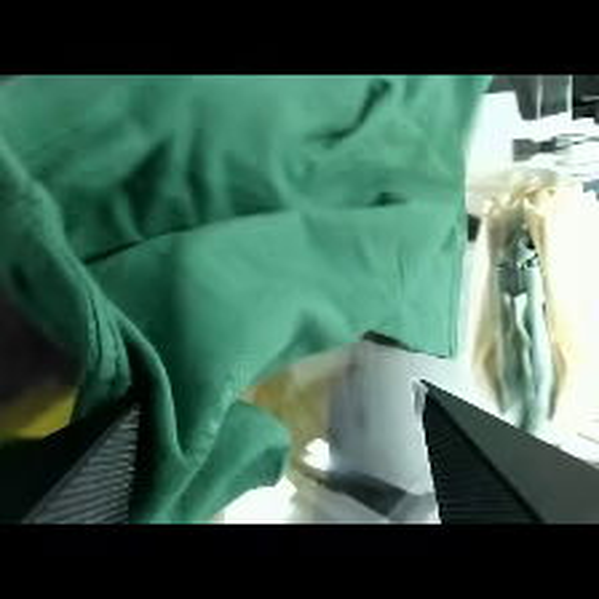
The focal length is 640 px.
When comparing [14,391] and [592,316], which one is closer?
[14,391]

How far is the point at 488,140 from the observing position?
752 millimetres

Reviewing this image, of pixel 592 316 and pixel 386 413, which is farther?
pixel 592 316

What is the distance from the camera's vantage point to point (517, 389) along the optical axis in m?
0.889

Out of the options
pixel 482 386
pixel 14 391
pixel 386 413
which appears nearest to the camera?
pixel 14 391

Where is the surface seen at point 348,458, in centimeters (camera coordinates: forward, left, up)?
(47.7, -5.2, -11.0)

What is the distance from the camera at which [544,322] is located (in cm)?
86.4

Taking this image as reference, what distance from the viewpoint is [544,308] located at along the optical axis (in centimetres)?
85.9

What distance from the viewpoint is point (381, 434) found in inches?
20.54

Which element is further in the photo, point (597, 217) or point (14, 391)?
point (597, 217)

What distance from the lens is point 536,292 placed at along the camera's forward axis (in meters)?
0.838

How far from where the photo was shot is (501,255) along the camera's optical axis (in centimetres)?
82.4

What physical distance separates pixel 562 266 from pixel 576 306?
0.058m

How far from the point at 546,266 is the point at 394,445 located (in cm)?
41.9

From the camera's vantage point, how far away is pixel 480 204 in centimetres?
77.4

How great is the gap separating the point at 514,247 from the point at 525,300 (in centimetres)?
7.1

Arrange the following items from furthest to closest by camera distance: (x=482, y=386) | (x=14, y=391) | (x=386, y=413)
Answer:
(x=482, y=386) → (x=386, y=413) → (x=14, y=391)

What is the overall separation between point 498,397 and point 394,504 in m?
0.363

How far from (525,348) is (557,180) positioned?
27.8 cm

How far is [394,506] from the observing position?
55.9 cm

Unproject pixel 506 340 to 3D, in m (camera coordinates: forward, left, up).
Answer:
(0.849, -0.301, -0.041)

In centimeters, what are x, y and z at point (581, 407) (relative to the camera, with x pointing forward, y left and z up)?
(93.7, -44.1, -14.3)

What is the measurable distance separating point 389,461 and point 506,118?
47.9 centimetres
